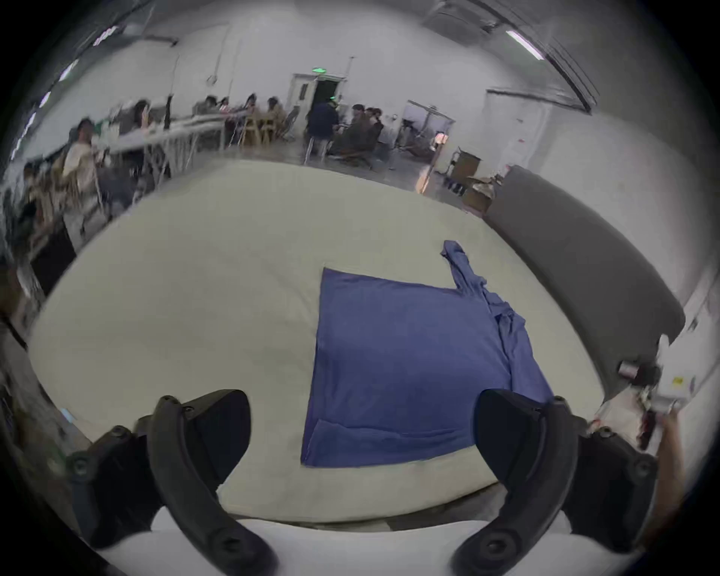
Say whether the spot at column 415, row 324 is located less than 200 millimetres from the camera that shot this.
No
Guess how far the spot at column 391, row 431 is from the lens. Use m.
Approximately 0.28 metres
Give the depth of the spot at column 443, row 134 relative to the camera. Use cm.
Approximately 560 centimetres
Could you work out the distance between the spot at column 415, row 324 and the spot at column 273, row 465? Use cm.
Approximately 38 centimetres
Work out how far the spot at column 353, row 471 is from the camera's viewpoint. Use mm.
Approximately 226 millimetres
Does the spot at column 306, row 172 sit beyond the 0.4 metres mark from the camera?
Yes
